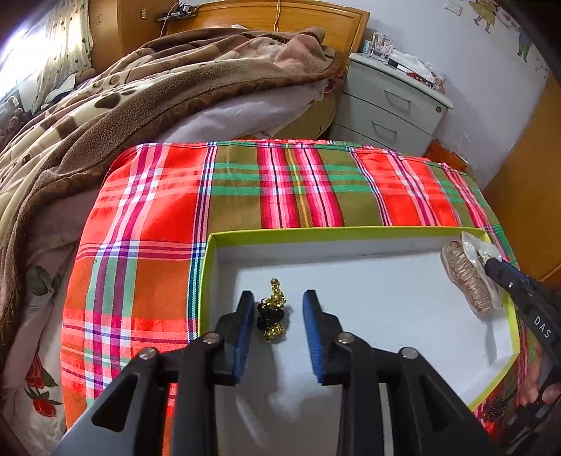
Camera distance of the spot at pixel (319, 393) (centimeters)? 10.2 centimeters
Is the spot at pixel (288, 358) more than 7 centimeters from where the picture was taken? yep
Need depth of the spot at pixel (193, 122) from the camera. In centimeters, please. 29.2 centimeters
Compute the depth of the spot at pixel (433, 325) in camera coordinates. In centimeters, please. 12.9 centimeters
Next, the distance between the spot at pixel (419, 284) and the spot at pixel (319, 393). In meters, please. 0.116 meters
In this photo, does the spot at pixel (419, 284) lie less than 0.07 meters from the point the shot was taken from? nope
